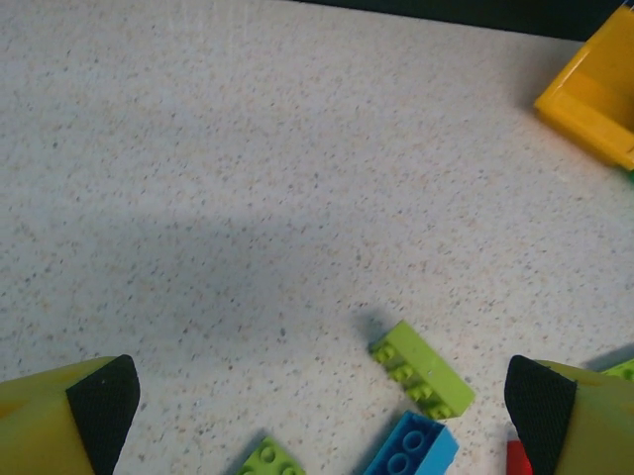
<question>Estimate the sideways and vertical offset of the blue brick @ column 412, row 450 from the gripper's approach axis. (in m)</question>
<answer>right 0.052 metres, down 0.137 metres</answer>
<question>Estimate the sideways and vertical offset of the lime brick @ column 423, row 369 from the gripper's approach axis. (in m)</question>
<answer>right 0.063 metres, down 0.109 metres</answer>
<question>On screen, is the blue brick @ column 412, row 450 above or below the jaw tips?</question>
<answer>below</answer>
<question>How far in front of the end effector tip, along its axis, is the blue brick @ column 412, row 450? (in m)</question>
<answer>0.074 metres</answer>
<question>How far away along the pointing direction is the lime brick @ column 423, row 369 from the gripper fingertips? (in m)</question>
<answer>0.109 metres</answer>
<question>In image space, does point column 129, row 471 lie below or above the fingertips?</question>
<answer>below</answer>
